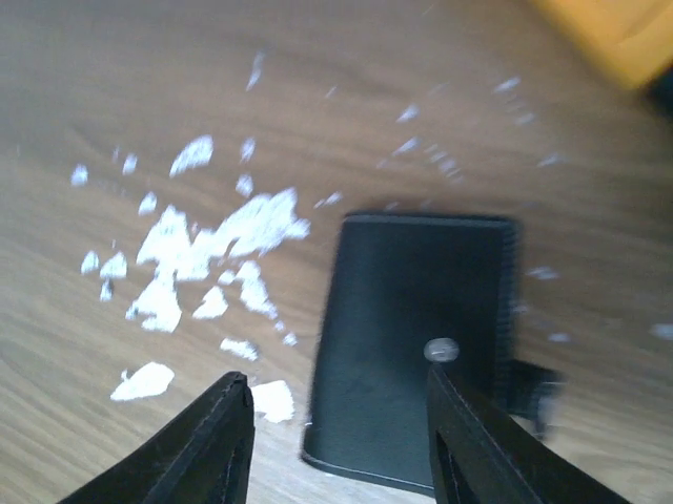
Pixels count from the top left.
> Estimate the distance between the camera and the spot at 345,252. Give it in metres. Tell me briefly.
It's about 0.170 m away.
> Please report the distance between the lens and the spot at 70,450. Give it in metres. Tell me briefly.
0.212 m or so.
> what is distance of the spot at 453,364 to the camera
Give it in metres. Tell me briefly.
Looks like 0.152 m.
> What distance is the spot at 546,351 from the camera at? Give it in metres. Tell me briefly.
0.166 m or so.
